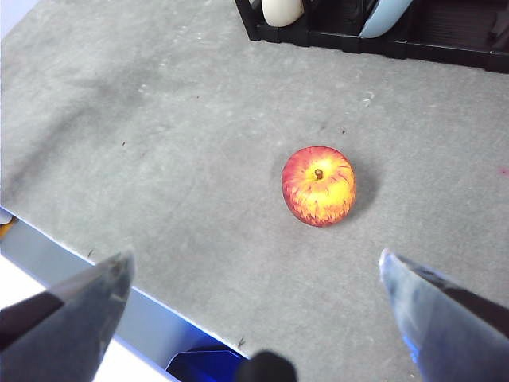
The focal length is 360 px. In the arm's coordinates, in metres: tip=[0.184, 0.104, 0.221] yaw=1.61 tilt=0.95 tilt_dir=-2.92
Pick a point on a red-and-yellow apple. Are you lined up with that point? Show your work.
Red-and-yellow apple: pixel (319, 185)
Going straight down, the gripper lands at: (319, 348)
Error right in the picture ≈ 0.017 m
Error up in the picture ≈ 0.122 m
Picture right, in the arm's axes = (cos(yaw), sin(yaw)) = (cos(1.61), sin(1.61)) = (-0.039, 0.999)
Picture up, in the arm's axes = (-sin(yaw), cos(yaw)) = (-0.999, -0.039)
Move = error right × picture right + error up × picture up = 0.017 × (-0.039, 0.999) + 0.122 × (-0.999, -0.039) = (-0.123, 0.012) m
Goal = tip + move = (0.184, 0.104) + (-0.123, 0.012) = (0.061, 0.116) m
Length of the move = √((-0.123)² + 0.012²) = 0.124 m
Lined up (within 0.02 m)? 0.124 ≥ 0.02, so no
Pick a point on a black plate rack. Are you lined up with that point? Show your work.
Black plate rack: pixel (414, 36)
Going straight down, the gripper lands at: (319, 348)
Error right in the picture ≈ 0.142 m
Error up in the picture ≈ 0.336 m
Picture right, in the arm's axes = (cos(yaw), sin(yaw)) = (cos(1.61), sin(1.61)) = (-0.039, 0.999)
Picture up, in the arm's axes = (-sin(yaw), cos(yaw)) = (-0.999, -0.039)
Move = error right × picture right + error up × picture up = 0.142 × (-0.039, 0.999) + 0.336 × (-0.999, -0.039) = (-0.341, 0.129) m
Goal = tip + move = (0.184, 0.104) + (-0.341, 0.129) = (-0.157, 0.233) m
Length of the move = √((-0.341)² + 0.129²) = 0.365 m
Lined up (within 0.02 m)? 0.365 ≥ 0.02, so no
